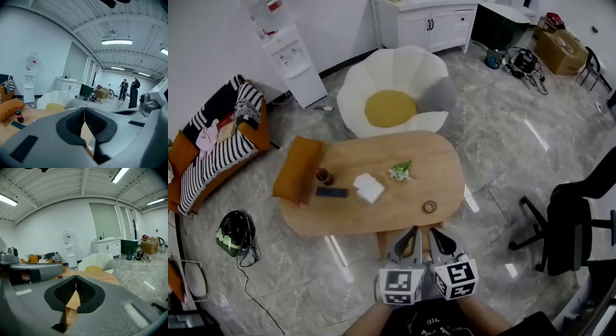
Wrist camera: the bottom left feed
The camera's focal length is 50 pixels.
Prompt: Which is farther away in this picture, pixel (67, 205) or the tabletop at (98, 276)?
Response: pixel (67, 205)

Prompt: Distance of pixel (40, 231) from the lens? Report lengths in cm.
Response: 143.8

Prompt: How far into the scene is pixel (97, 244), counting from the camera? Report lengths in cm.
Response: 147.7

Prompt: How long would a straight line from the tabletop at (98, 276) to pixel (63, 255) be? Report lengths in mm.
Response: 1607

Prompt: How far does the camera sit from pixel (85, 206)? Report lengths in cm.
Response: 156.0

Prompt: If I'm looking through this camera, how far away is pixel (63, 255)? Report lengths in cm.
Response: 182.5

